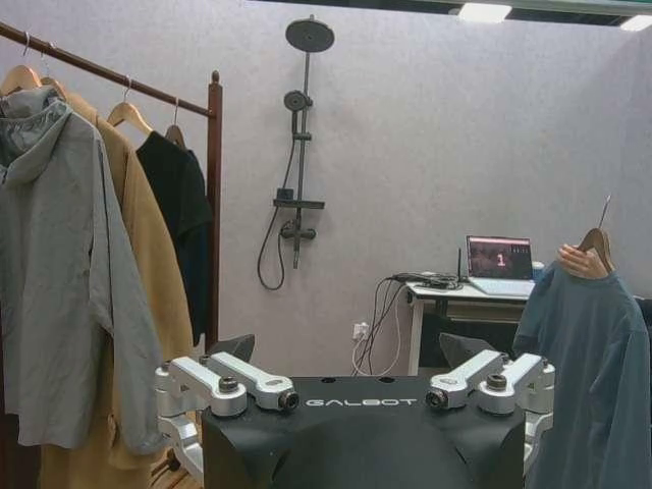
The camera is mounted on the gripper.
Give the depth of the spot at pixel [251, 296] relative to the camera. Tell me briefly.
Around 2.32 m.
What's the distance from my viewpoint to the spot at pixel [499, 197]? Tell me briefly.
Close to 2.30 m.
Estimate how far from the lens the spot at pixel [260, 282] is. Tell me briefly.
I'd say 2.32 m.
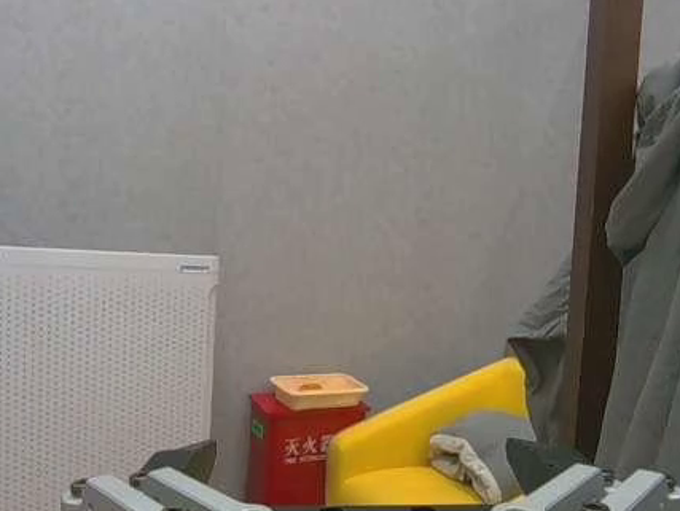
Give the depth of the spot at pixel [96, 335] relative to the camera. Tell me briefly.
Around 1.49 m.
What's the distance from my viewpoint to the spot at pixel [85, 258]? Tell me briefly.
Close to 1.47 m.
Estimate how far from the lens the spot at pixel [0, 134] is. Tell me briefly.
I'd say 1.75 m.
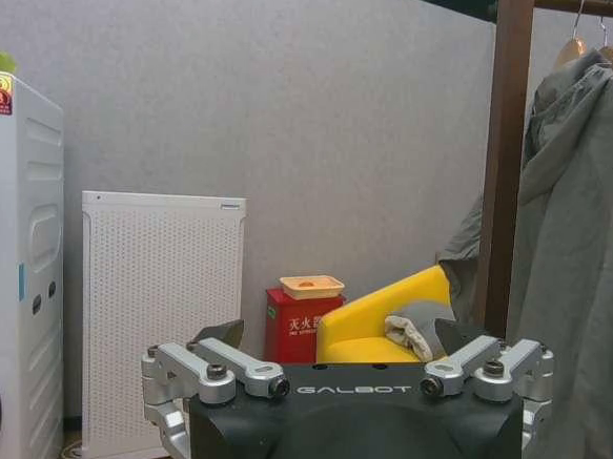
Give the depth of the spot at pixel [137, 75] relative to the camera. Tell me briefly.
Around 1.79 m.
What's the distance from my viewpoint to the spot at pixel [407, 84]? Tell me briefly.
Close to 2.32 m.
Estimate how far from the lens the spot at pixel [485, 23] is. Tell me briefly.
I'd say 2.42 m.
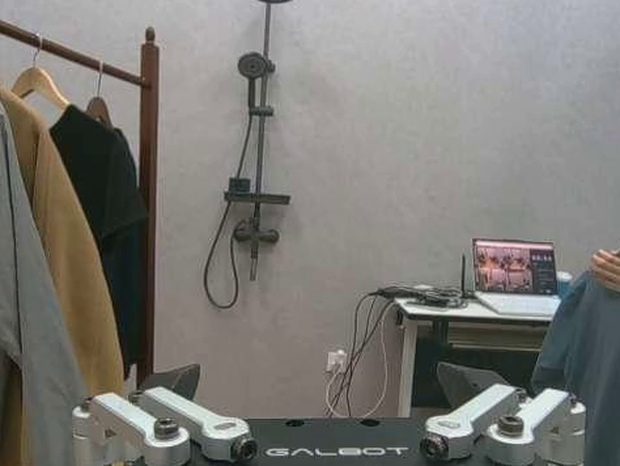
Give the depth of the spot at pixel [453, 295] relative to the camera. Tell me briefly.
Around 2.06 m.
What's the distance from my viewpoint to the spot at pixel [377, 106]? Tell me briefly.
Close to 2.29 m.
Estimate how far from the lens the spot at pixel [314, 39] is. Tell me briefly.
I'd say 2.26 m.
